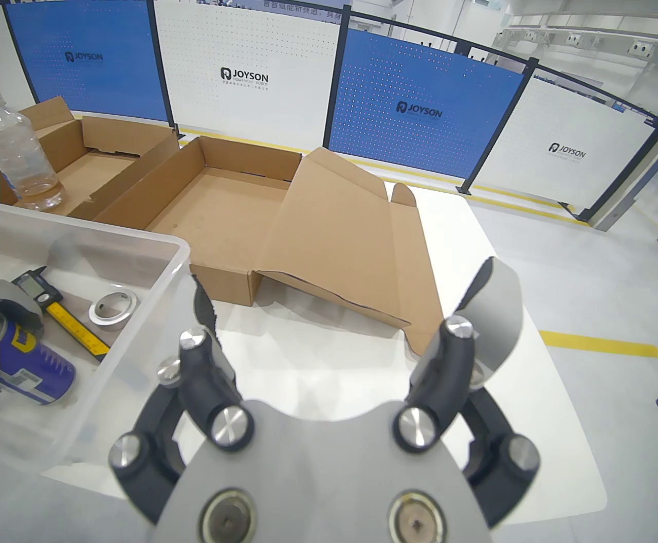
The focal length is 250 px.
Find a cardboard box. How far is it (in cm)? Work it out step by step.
Position in the image: (327, 234)
Edges: (131, 187), (431, 267)
Apparent span = √((431 − 131)² + (267 − 187)²) = 310 px
Real span ≈ 48.0 cm
Distance from the camera = focal length × real span ÷ apparent span = 250 × 48.0 ÷ 310 = 38.7 cm
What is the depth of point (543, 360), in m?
0.324
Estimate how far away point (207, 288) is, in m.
0.299
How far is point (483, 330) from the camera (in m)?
0.083
